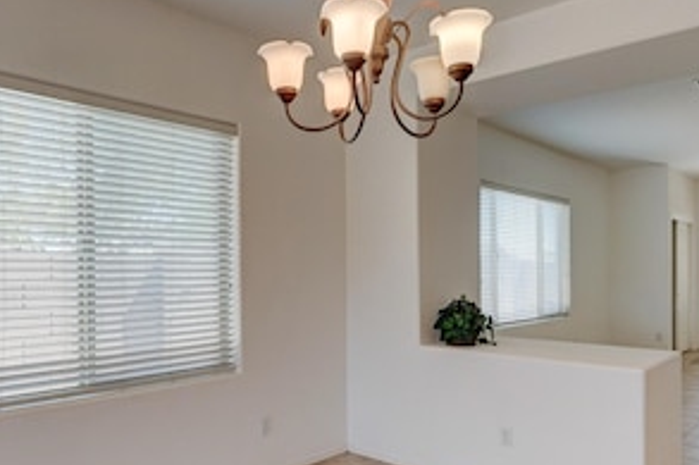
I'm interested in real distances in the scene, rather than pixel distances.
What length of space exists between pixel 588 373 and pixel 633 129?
12.2 ft

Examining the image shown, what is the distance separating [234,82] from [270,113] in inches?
12.5

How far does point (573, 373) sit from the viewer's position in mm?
3371

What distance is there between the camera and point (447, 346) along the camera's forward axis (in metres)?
3.93

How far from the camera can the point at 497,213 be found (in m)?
6.23

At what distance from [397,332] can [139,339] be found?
5.84ft

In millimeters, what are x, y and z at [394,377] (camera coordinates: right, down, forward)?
(286, 1023, 4081)

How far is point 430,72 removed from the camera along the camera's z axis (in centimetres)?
219

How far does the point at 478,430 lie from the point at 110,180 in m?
2.64

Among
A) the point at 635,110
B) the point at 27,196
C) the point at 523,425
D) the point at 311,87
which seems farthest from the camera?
the point at 635,110

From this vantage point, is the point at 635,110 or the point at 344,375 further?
the point at 635,110

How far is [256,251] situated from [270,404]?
100 centimetres

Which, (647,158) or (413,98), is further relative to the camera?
(647,158)

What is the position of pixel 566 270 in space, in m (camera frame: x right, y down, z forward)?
(2.59, 0.50, 7.53)

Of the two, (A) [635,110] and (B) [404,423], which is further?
(A) [635,110]

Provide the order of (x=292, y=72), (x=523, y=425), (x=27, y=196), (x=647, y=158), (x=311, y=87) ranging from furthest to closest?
(x=647, y=158) > (x=311, y=87) > (x=523, y=425) > (x=27, y=196) > (x=292, y=72)

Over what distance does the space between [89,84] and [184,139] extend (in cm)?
63

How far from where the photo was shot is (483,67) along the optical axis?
3678mm

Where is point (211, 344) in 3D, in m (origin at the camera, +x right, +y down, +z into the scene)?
(-0.86, 0.69, 3.44)

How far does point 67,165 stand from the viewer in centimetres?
279

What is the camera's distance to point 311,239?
160 inches

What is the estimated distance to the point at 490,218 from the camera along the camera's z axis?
611 cm

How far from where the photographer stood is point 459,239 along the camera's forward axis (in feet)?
14.3
